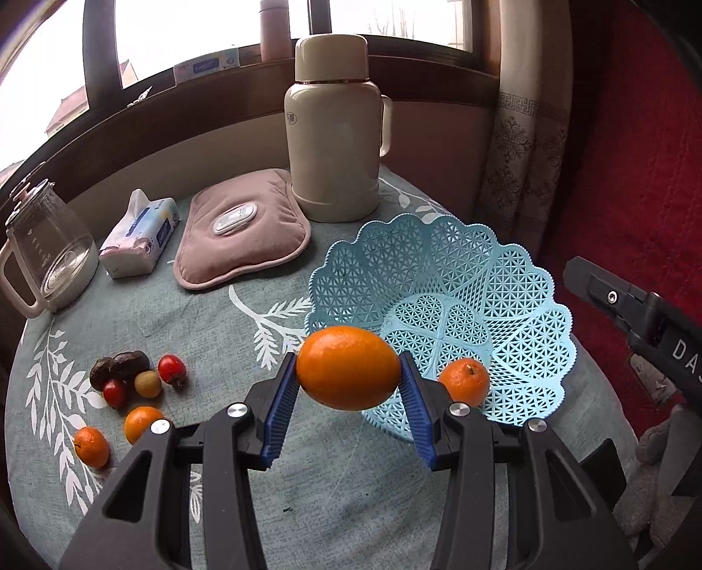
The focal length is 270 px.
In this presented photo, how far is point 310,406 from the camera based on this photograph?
7.39 inches

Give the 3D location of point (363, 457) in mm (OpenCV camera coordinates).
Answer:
(10, 116, 161)

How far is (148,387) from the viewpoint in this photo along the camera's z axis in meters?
0.175

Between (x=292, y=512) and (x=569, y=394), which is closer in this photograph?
(x=292, y=512)

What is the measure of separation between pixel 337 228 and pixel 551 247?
881 millimetres

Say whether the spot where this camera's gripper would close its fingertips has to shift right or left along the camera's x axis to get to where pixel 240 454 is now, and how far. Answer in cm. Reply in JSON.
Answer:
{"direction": "left", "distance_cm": 2.9}

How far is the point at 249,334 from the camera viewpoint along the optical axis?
229 millimetres

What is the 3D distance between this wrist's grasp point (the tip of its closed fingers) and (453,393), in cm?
8.5

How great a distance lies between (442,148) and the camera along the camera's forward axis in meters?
0.657

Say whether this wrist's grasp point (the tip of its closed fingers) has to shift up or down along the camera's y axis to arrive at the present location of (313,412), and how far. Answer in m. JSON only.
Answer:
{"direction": "down", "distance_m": 0.056}

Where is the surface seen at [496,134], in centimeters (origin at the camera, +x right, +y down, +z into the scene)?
(46.0, -48.2, 64.7)

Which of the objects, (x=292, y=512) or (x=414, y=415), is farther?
(x=292, y=512)

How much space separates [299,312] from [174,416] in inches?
5.95

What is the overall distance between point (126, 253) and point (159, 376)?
0.599ft

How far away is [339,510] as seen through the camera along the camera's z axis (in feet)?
0.442

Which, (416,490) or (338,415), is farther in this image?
(338,415)

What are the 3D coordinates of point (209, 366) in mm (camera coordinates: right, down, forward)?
(-122, 68, 208)

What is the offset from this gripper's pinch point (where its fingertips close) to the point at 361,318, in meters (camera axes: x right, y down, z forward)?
(0.011, -0.011, 0.100)

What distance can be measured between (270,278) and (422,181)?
60.5cm

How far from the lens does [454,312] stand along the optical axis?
240 mm

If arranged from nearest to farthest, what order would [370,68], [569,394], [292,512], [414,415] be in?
[414,415] → [292,512] → [569,394] → [370,68]

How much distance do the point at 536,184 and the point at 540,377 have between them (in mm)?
776

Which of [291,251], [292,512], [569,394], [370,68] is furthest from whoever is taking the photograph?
[370,68]

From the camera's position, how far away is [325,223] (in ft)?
1.139

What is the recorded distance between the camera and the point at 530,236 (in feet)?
2.528

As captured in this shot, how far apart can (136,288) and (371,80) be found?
588 mm

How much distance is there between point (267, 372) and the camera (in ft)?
0.675
